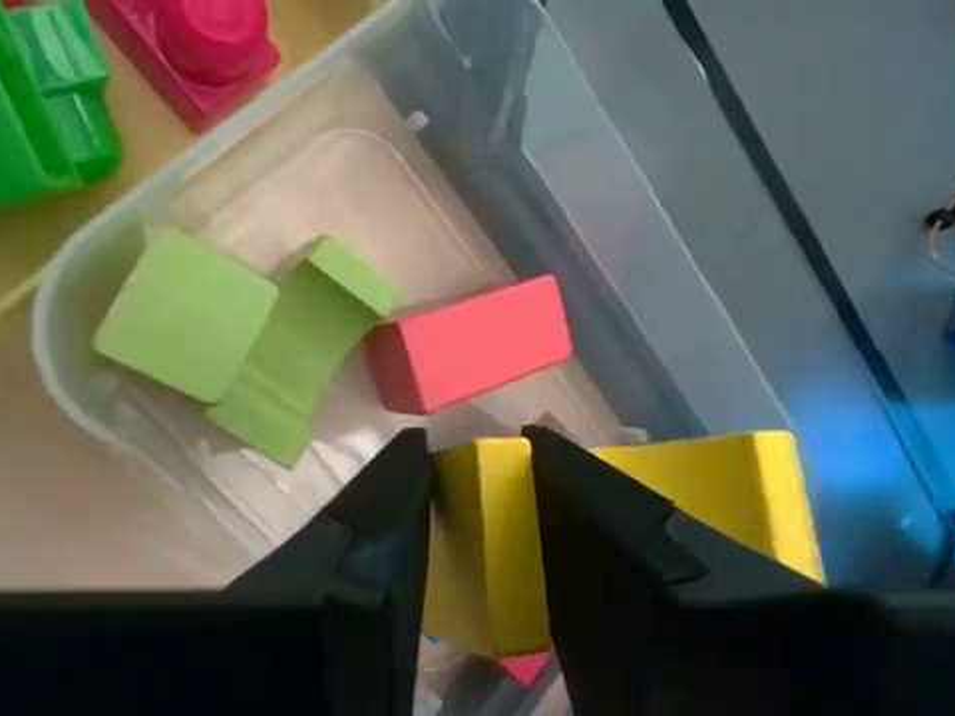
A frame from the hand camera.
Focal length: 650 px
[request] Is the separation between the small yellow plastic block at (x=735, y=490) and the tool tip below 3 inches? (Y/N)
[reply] Y.
